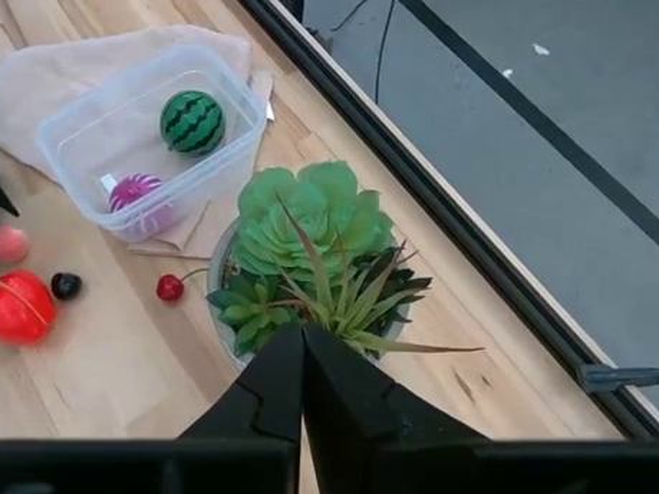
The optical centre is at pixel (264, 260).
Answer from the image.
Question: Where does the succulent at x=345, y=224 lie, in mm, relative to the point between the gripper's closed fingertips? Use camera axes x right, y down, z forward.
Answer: 39, -42, 169

